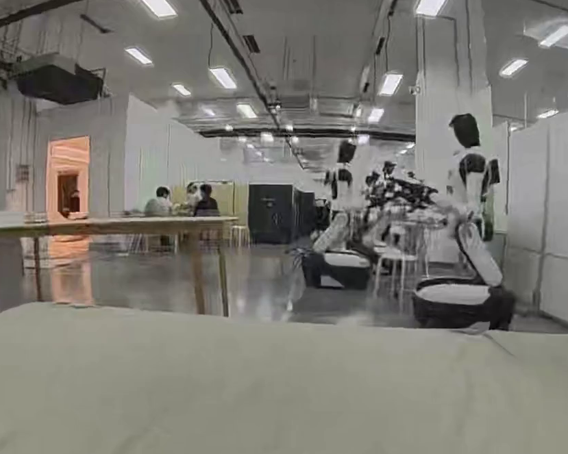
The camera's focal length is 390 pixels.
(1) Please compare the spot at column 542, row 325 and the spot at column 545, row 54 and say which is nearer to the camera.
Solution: Of the spot at column 545, row 54 and the spot at column 542, row 325, the one nearer the lens is the spot at column 542, row 325.
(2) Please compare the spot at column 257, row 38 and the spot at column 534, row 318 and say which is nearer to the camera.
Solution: Of the spot at column 534, row 318 and the spot at column 257, row 38, the one nearer the lens is the spot at column 534, row 318.
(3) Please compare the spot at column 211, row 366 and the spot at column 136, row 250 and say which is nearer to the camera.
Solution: Of the spot at column 136, row 250 and the spot at column 211, row 366, the one nearer the lens is the spot at column 211, row 366.
